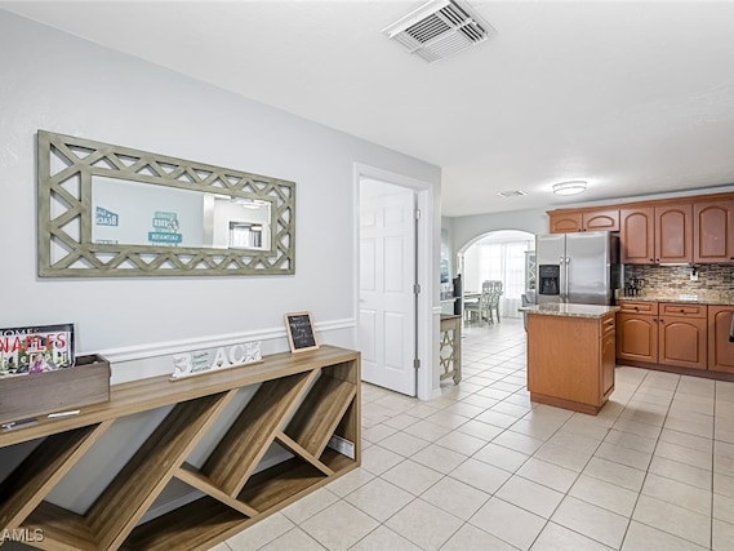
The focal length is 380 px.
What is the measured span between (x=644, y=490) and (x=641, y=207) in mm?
4284

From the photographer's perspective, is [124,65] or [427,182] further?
[427,182]

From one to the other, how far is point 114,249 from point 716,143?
464cm

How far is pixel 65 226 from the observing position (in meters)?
1.71

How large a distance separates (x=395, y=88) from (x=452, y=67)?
1.24ft

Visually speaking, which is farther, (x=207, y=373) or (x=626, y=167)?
(x=626, y=167)

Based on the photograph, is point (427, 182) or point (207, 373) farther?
point (427, 182)

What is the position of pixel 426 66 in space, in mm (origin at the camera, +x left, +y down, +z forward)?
(-322, -1131, 2031)

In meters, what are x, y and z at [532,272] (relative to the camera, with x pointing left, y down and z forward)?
(-4.39, -0.07, 9.94)

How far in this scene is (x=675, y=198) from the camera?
498cm

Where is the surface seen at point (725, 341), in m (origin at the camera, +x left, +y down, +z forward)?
(-4.27, 0.78, 4.45)

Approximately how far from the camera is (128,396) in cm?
167

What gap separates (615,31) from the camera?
5.65 feet

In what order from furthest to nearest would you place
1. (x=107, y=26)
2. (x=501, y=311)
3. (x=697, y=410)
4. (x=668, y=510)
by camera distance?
(x=501, y=311) → (x=697, y=410) → (x=668, y=510) → (x=107, y=26)

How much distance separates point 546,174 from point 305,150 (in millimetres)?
3078

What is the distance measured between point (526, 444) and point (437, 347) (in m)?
1.30

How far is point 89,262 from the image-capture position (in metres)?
1.78

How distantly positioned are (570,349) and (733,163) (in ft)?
8.65

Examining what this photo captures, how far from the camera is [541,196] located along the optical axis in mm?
5803

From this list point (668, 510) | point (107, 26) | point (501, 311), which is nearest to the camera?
point (107, 26)

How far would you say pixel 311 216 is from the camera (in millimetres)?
2724

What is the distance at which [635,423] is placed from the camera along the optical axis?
10.6 feet

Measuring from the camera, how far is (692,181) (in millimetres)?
4616
